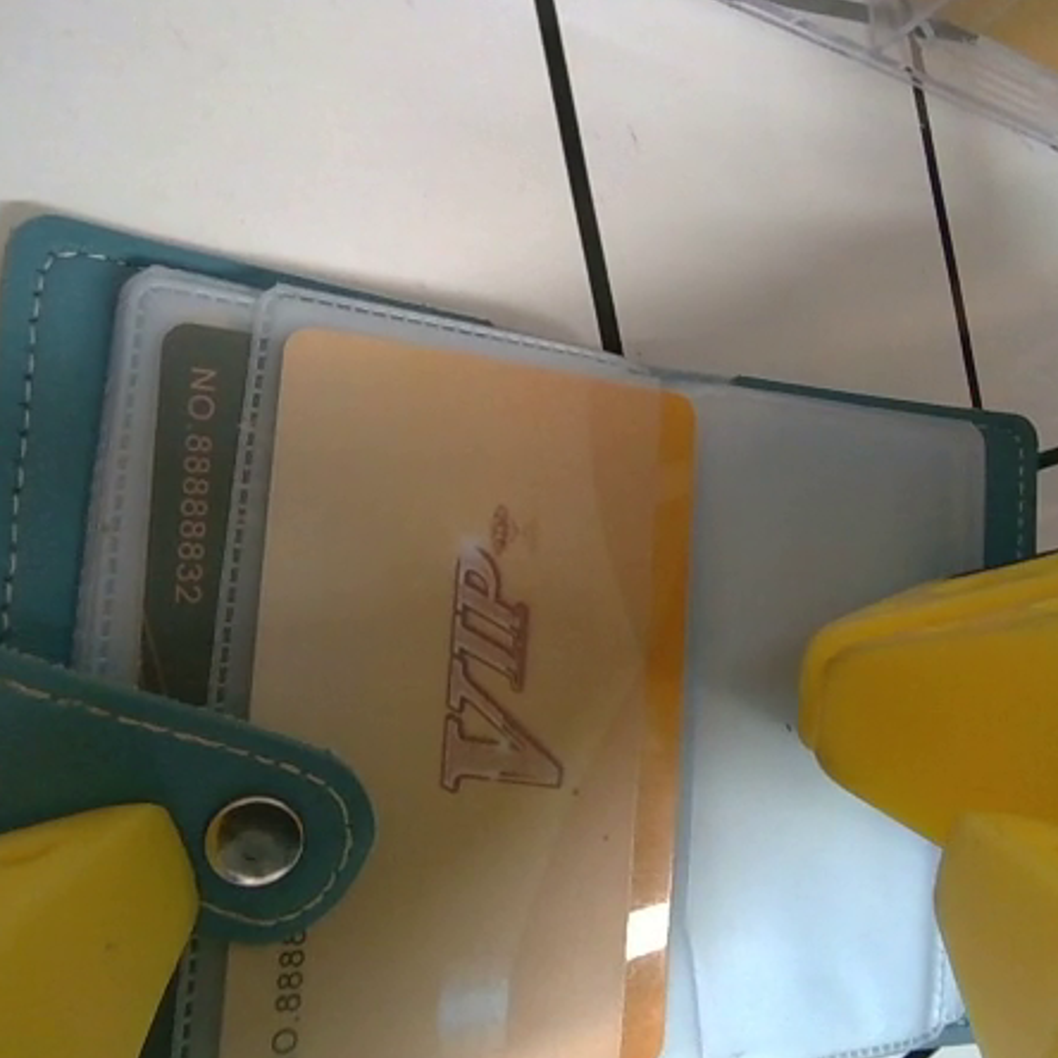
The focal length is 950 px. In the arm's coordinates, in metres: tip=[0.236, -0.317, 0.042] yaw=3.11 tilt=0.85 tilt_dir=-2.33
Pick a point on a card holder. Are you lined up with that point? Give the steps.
Card holder: pixel (13, 632)
Spot straight below the gripper: (468, 824)
Offset right in the picture ≈ -0.047 m
Offset up in the picture ≈ 0.021 m
Picture right, in the arm's axes = (cos(yaw), sin(yaw)) = (cos(3.11), sin(3.11)) = (-1.000, 0.032)
Picture up, in the arm's axes = (-sin(yaw), cos(yaw)) = (-0.032, -1.000)
Move = offset right × picture right + offset up × picture up = -0.047 × (-1.000, 0.032) + 0.021 × (-0.032, -1.000) = (0.046, -0.023) m
Target = tip + move = (0.236, -0.317) + (0.046, -0.023) = (0.282, -0.340) m
Distance to move = √(0.046² + (-0.023)²) = 0.051 m
Lined up (within 0.02 m)? 0.051 ≥ 0.02, so no
